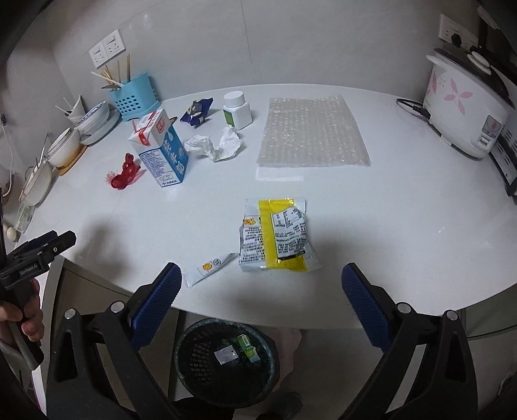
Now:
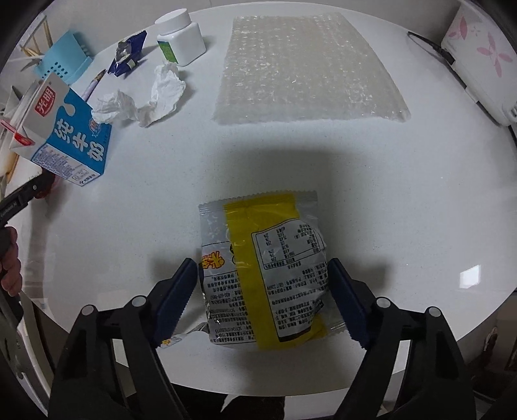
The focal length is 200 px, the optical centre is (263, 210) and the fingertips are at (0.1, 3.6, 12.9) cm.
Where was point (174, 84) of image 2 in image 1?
[235, 140]
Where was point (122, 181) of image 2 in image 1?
[196, 187]
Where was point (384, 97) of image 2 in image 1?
[354, 153]
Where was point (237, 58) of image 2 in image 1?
[271, 130]
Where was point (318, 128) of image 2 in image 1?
[311, 171]
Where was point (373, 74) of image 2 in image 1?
[350, 140]
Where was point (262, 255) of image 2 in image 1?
[274, 222]
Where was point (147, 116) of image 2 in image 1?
[217, 156]
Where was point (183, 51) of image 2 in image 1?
[239, 120]
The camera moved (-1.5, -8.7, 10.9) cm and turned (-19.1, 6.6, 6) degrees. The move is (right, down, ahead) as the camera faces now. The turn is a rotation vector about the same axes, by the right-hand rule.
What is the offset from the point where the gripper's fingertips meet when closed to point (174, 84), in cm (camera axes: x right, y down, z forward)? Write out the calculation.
Match in image 1: (235, 140)
Lens distortion: too large to triangulate
Depth by eye: about 13.7 cm
Right of the camera: about -7.8 cm
Down from the camera: about -11.1 cm
From the fingertips = (right, down, depth) - fingertips = (-7.8, -11.1, 13.7) - (0.1, 3.6, 12.9) = (-7.9, -14.7, 0.8) cm
Between the fingers? no
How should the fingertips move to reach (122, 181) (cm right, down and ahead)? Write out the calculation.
Match in image 1: (196, 187)
Lens distortion: too large to triangulate
Depth by eye: about 14.4 cm
Right of the camera: about -12.6 cm
Down from the camera: about -2.6 cm
From the fingertips = (right, down, depth) - fingertips = (-12.6, -2.6, 14.4) - (0.1, 3.6, 12.9) = (-12.7, -6.2, 1.5) cm
Between the fingers? no
